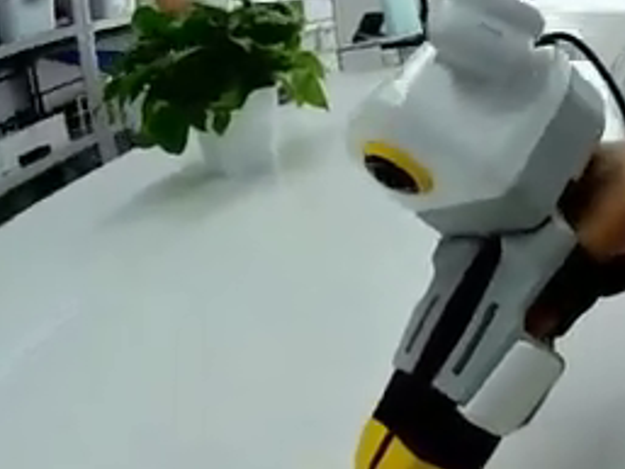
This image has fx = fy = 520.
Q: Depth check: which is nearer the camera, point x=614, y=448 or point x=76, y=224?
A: point x=614, y=448
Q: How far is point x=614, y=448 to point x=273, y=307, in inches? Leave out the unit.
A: 11.3
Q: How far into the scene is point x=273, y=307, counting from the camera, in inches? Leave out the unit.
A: 17.0
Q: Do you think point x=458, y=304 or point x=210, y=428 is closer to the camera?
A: point x=458, y=304
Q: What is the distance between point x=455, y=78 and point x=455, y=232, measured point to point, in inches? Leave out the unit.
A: 2.8
